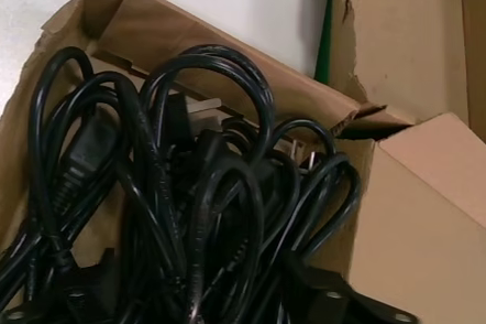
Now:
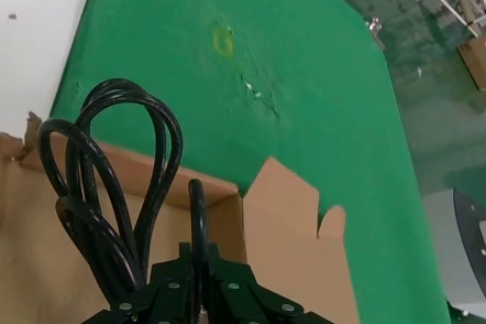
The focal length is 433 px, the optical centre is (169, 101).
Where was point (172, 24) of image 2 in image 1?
out of view
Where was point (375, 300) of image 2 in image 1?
out of view
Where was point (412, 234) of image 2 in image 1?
out of view
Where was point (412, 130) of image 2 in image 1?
out of view
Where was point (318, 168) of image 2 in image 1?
out of view
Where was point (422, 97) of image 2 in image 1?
out of view
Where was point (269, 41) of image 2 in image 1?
out of view
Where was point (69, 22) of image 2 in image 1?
out of view
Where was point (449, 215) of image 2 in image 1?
out of view
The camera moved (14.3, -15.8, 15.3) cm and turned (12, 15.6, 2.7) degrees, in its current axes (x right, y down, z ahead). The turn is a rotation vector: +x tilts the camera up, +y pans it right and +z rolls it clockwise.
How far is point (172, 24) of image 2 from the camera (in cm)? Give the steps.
Same point in image 1: out of view, so can't triangulate
Depth by eye ≈ 48.8 cm
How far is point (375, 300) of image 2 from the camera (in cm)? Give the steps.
Same point in image 1: out of view, so can't triangulate
Depth by eye ≈ 50.4 cm
